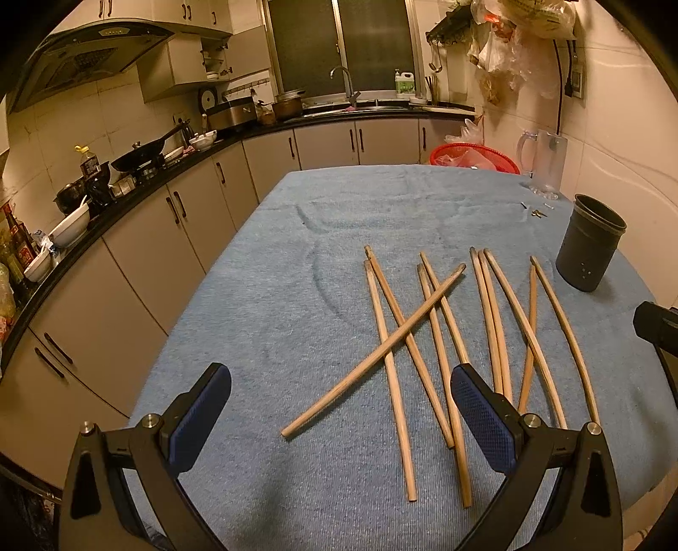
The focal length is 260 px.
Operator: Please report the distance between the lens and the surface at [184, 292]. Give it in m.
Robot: 1.029 m or so.
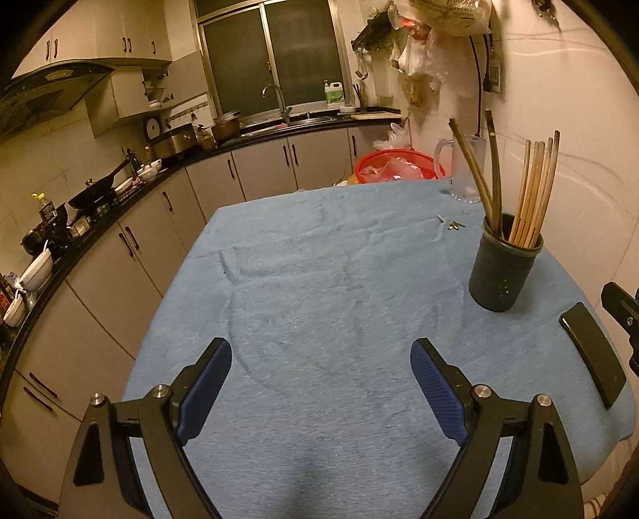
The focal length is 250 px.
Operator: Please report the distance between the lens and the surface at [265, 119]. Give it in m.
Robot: 1.725 m or so.
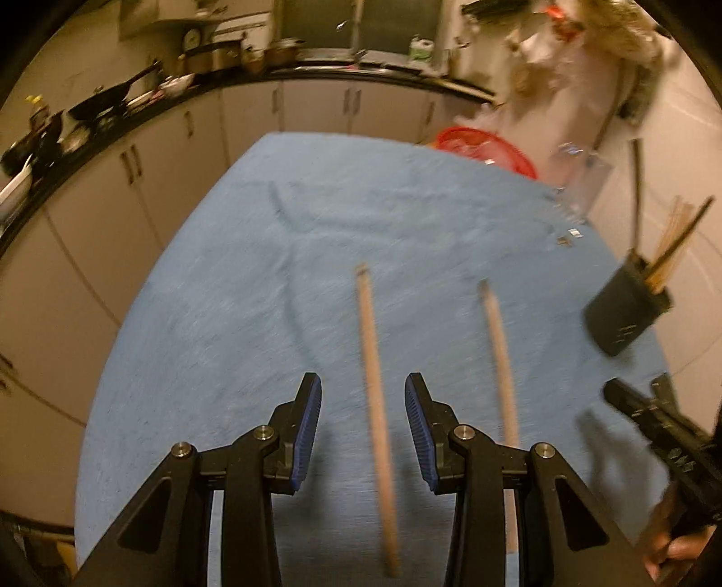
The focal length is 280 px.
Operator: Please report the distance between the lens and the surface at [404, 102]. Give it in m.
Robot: 1.078 m or so.
